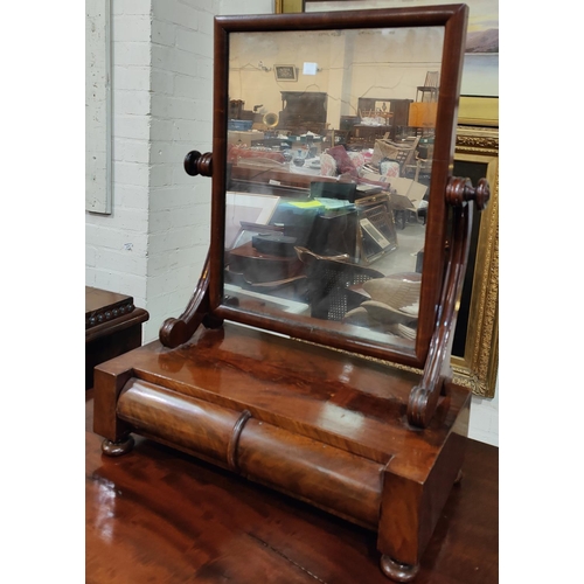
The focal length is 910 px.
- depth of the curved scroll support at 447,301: 126.7 cm
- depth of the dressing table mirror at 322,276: 135.8 cm
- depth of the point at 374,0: 213.6 cm
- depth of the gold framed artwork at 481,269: 211.4 cm
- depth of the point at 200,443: 126.9 cm
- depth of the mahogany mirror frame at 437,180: 122.1 cm
